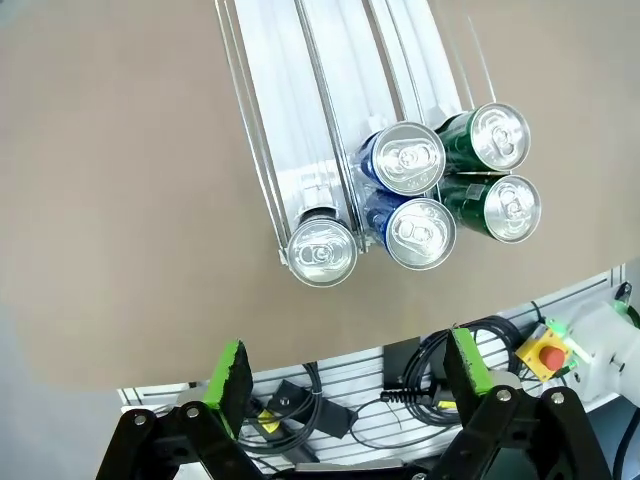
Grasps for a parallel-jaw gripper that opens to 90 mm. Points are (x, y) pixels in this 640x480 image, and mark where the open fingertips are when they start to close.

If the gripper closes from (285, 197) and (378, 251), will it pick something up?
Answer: No

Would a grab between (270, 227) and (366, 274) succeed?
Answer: Yes

